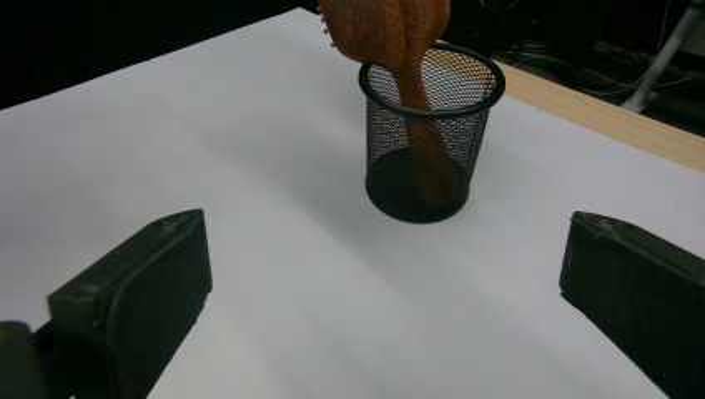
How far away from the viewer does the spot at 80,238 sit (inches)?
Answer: 10.6in
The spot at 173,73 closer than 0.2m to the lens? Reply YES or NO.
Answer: NO
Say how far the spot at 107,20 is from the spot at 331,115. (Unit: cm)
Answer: 55.4cm
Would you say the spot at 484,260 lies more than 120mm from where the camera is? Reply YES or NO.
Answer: YES
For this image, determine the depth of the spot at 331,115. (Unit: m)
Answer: 0.365m
